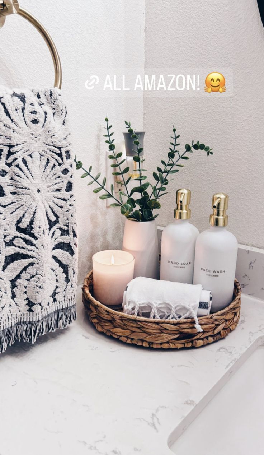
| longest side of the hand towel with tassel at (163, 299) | 14.0 cm |
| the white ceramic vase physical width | 6.5 cm |
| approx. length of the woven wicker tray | 23.8 cm |
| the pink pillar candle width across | 7.1 cm |
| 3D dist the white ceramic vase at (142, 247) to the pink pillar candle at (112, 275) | 10.5 cm |
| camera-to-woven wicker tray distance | 82.5 cm |
